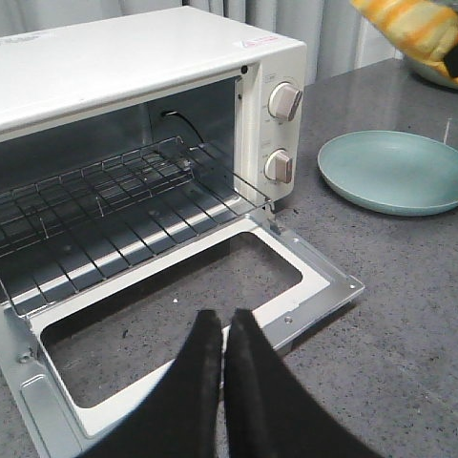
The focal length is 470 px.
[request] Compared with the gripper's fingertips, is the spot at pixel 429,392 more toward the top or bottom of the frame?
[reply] bottom
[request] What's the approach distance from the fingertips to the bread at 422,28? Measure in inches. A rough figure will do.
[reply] 14 inches
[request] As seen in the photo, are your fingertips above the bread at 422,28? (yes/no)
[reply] no
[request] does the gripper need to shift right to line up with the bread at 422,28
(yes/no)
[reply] yes
